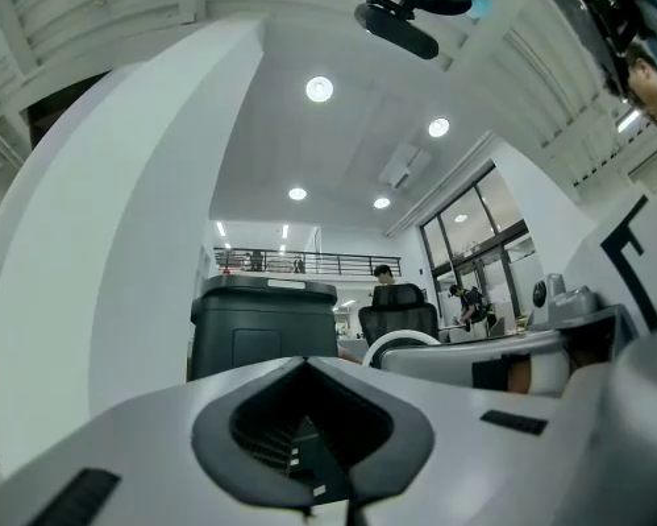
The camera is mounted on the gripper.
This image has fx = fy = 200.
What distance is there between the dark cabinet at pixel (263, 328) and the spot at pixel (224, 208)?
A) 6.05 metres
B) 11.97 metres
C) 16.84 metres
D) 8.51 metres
A)
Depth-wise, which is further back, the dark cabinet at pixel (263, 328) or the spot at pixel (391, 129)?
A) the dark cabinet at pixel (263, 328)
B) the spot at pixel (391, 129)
B)
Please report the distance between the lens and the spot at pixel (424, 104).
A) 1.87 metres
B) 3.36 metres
B)
